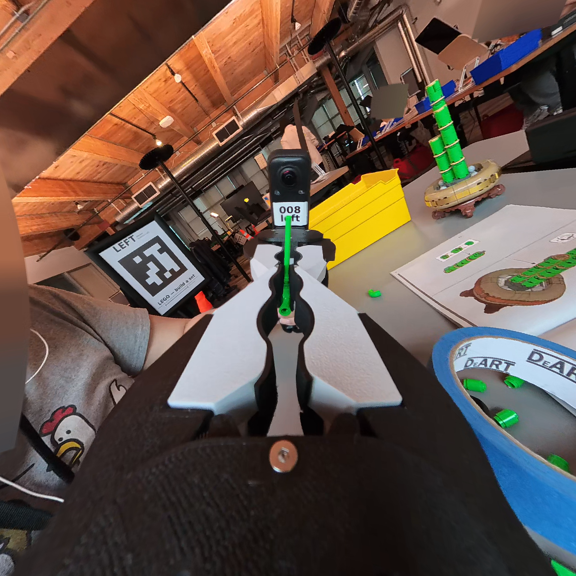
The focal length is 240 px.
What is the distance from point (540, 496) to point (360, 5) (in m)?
6.766

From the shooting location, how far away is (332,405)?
0.219 feet

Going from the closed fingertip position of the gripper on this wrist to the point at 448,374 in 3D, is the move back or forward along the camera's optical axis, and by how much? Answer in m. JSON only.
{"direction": "back", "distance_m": 0.032}

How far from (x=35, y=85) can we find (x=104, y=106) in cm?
54.7

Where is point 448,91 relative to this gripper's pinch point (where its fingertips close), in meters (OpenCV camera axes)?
(1.490, -1.809, 2.086)

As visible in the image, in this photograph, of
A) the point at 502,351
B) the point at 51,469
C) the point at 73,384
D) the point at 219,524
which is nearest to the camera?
the point at 219,524

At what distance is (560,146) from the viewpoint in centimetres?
33.7

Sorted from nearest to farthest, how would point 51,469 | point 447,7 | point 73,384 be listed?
1. point 51,469
2. point 73,384
3. point 447,7

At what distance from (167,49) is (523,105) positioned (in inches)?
119.36

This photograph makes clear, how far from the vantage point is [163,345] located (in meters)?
0.433

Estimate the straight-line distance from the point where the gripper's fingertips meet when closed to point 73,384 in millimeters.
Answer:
322

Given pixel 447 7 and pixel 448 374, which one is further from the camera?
pixel 447 7

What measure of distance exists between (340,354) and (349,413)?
0.019 m

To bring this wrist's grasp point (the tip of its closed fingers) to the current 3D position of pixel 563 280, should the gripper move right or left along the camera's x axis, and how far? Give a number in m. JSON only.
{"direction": "right", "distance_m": 0.220}

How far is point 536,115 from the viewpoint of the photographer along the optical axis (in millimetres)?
1973

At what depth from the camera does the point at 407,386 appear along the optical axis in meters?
0.068

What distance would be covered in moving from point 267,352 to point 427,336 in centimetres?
21.1

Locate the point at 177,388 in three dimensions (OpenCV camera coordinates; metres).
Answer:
(-0.031, 0.028, 0.068)

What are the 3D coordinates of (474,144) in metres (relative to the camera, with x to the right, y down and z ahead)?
(0.492, -0.378, 0.637)

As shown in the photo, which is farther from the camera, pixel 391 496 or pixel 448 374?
pixel 448 374

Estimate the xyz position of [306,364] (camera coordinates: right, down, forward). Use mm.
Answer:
(6, 24, 75)

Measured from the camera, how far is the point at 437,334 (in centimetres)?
23.0

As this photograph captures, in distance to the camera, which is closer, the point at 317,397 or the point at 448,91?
the point at 317,397

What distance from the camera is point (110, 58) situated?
84.66 inches

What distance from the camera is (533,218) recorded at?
0.281 meters

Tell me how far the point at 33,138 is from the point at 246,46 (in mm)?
4313

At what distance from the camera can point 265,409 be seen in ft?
0.880
